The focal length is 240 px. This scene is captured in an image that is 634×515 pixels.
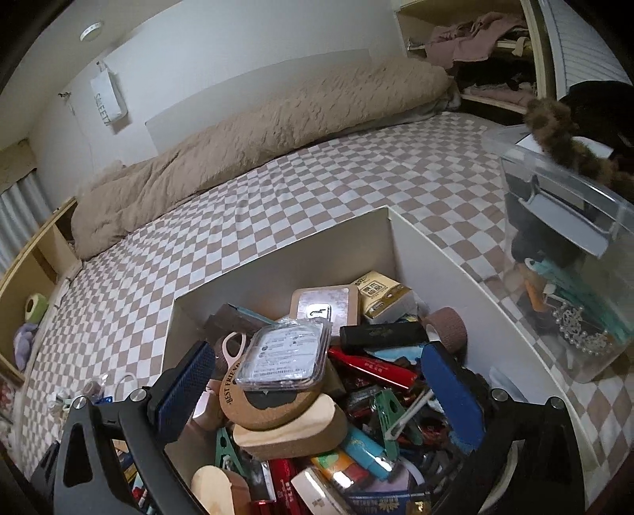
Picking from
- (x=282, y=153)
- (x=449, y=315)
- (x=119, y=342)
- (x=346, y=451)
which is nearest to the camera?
(x=346, y=451)

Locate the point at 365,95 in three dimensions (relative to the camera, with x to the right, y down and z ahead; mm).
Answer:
(167, -652, 717)

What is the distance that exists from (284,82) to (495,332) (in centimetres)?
120.7

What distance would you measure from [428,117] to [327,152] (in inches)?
18.54

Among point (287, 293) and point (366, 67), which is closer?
point (287, 293)

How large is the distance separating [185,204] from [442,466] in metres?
0.982

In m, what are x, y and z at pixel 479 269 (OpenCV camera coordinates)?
(0.218, -0.004, 0.285)

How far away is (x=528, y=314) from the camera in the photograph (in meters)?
0.217

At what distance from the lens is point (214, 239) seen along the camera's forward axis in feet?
1.752

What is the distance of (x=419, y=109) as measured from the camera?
0.748 meters

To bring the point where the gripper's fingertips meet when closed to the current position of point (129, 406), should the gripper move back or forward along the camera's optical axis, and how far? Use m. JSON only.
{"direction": "back", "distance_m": 0.076}

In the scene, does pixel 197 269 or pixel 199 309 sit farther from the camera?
pixel 197 269

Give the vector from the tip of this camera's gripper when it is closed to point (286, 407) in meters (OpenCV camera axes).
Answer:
(-0.023, 0.054, 0.017)

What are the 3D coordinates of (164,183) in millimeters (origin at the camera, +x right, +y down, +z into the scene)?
(-616, -355, 786)

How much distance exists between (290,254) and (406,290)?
0.404ft

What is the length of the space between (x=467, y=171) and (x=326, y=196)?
0.339 metres

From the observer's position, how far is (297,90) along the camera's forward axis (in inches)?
32.17

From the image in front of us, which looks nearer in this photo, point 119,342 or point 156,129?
point 119,342

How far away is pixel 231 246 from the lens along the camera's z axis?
492 mm

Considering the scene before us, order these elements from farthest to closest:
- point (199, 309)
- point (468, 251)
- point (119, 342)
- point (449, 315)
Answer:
point (119, 342), point (468, 251), point (199, 309), point (449, 315)

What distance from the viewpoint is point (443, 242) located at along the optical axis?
0.335m

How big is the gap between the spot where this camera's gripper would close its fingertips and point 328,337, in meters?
0.060

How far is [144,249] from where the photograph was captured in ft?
2.060

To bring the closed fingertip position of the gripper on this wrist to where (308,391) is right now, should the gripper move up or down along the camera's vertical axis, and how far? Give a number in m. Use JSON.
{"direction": "down", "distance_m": 0.044}

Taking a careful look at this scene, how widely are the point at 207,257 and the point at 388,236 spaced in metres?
0.387

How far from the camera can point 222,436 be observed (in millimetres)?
165

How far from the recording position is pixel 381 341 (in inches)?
8.01
